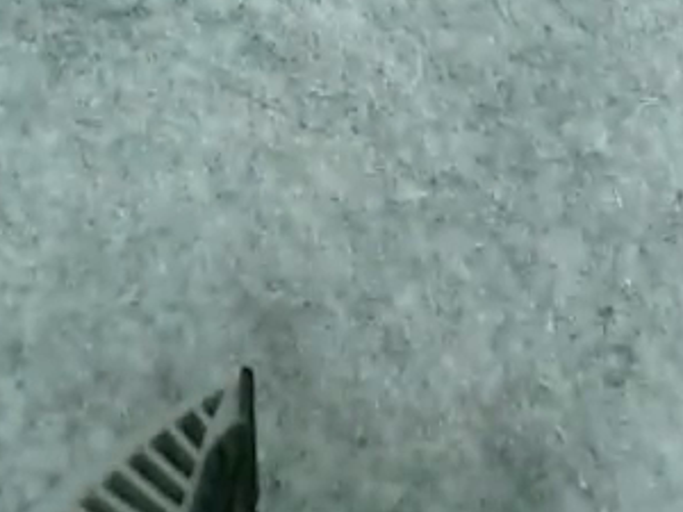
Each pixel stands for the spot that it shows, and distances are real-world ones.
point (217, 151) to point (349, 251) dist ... 1.1 inches.
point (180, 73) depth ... 6.2 inches.
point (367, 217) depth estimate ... 6.7 inches.
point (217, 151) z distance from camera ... 6.2 inches.
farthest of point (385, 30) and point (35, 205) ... Point (385, 30).
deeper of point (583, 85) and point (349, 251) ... Point (583, 85).
